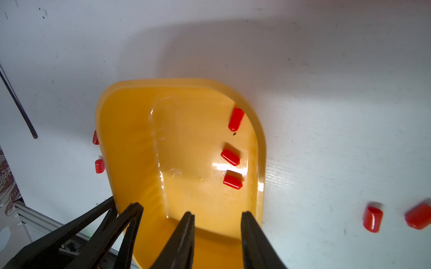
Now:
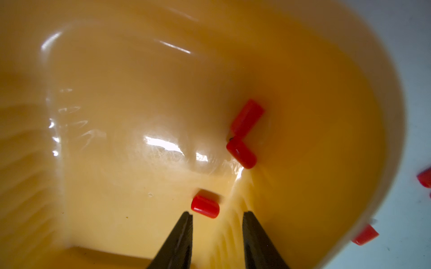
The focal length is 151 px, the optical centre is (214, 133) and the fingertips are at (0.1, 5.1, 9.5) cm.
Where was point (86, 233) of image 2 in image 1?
[174, 211]
